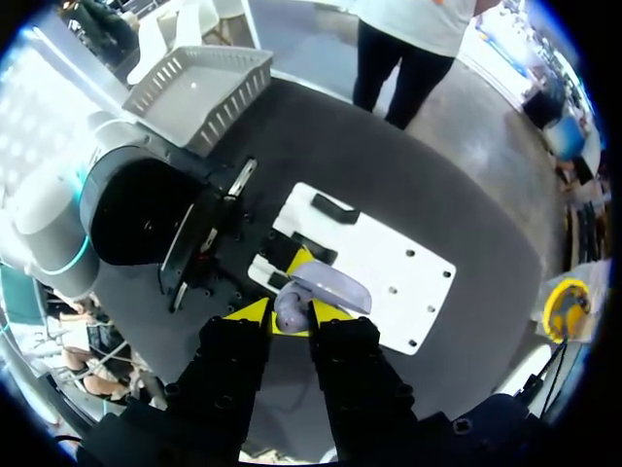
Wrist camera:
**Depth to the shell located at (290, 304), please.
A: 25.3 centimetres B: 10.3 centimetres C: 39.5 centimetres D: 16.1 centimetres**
B: 10.3 centimetres

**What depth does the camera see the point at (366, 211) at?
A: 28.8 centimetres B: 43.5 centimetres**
A: 28.8 centimetres

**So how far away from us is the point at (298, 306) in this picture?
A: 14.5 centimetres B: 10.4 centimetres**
B: 10.4 centimetres

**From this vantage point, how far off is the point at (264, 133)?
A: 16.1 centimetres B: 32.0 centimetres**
B: 32.0 centimetres

